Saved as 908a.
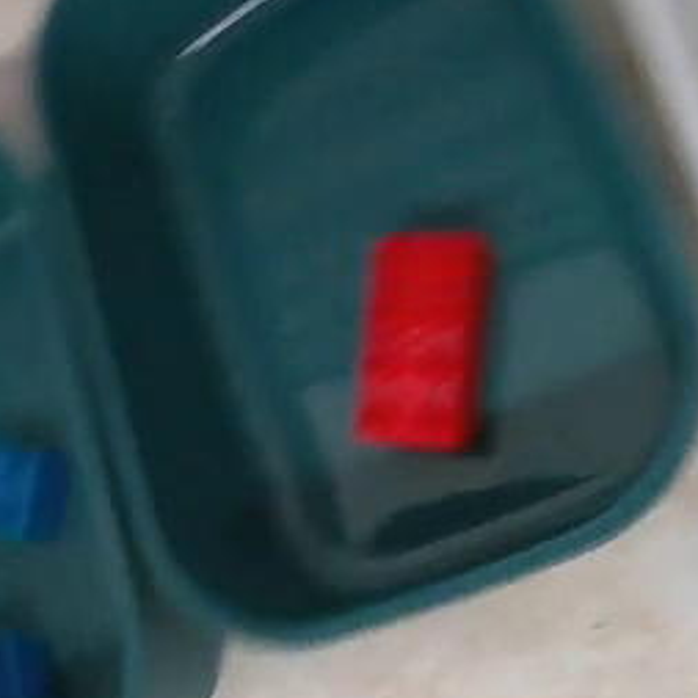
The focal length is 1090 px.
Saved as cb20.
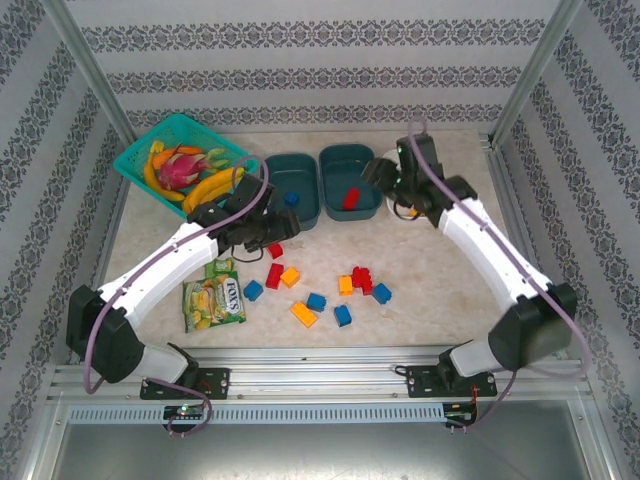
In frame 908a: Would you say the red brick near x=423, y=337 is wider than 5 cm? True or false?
false
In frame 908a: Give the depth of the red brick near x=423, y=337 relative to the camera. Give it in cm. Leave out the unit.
32.2
